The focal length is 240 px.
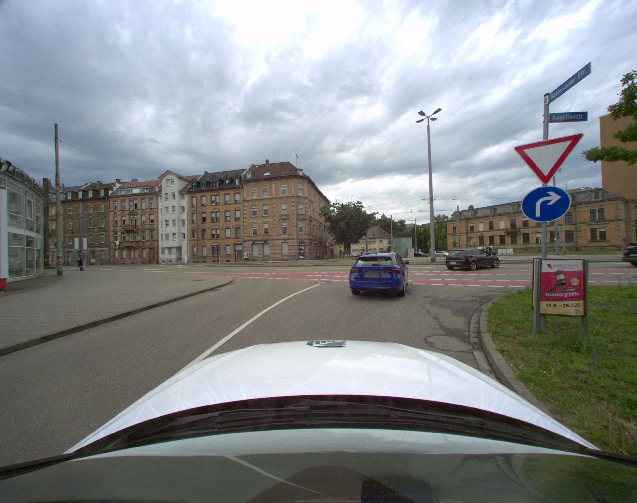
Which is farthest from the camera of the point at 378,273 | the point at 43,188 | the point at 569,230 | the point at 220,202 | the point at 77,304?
the point at 569,230

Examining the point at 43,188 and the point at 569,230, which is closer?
the point at 43,188

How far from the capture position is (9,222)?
37.0 ft

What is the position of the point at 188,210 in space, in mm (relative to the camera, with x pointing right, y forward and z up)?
(-27136, 48065, 7918)

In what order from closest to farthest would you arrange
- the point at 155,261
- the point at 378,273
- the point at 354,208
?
1. the point at 378,273
2. the point at 354,208
3. the point at 155,261

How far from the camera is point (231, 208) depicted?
151 ft

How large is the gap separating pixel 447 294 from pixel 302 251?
122 feet

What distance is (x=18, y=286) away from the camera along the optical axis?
13.3m

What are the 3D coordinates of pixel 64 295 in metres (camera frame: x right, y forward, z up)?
(-10.30, 9.50, -1.80)

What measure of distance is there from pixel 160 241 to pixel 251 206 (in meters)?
21.5

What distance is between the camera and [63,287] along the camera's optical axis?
487 inches

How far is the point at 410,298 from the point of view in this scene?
288 inches

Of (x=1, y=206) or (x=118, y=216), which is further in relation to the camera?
(x=118, y=216)

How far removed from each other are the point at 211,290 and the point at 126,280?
8.57m

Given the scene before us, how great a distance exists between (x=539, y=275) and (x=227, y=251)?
45439mm

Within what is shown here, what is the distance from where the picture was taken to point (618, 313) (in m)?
4.52

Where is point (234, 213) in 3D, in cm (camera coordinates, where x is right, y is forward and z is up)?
(-1700, 4597, 705)

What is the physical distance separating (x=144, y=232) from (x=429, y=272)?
186ft

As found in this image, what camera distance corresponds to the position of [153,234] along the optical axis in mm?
49784

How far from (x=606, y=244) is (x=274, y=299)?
73.4 m

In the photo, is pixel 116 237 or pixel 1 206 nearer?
pixel 1 206

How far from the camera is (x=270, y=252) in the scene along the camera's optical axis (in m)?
44.3

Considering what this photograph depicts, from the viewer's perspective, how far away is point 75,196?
5548cm
